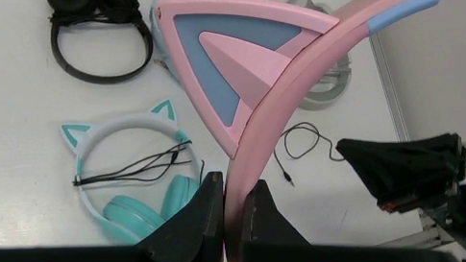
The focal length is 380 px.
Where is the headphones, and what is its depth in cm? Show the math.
Pixel: (77, 0)
Edge pixels: (51, 31), (142, 21)
Size in the image = √((142 - 51)² + (31 - 21)²) = 92 px
True size ≈ 13.7 cm
Depth = focal length · true size / size in the image = 380 · 13.7 / 92 = 56.6 cm
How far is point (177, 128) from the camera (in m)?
0.59
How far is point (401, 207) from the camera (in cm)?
43.0
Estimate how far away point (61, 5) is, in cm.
54.4
